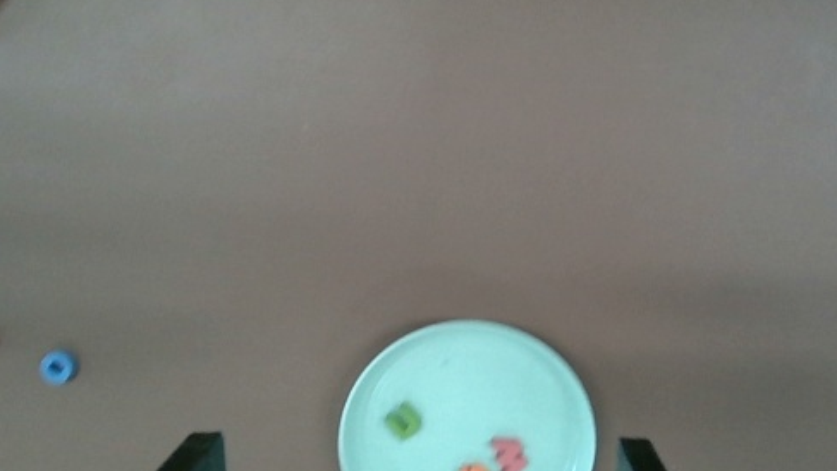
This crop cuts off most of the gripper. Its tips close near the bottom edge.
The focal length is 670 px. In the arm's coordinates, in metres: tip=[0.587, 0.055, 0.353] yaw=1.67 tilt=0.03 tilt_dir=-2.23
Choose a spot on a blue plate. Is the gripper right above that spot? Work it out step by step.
Blue plate: at (463, 384)
Where the gripper would land: (462, 244)
Error right in the image ≈ -0.001 m
Error up in the image ≈ -0.111 m
Image right, in the arm's axes = (cos(yaw), sin(yaw)) = (cos(1.67), sin(1.67)) = (-0.099, 0.995)
Image up, in the arm's axes = (-sin(yaw), cos(yaw)) = (-0.995, -0.099)
Move = error right · image right + error up · image up = -0.001 · (-0.099, 0.995) + (-0.111) · (-0.995, -0.099) = (0.111, 0.010) m
New position = tip + move = (0.587, 0.055) + (0.111, 0.010) = (0.698, 0.065) m
Length of the move = √(0.111² + 0.010²) = 0.111 m
Lined up (within 0.02 m)? 0.111 ≥ 0.02, so no
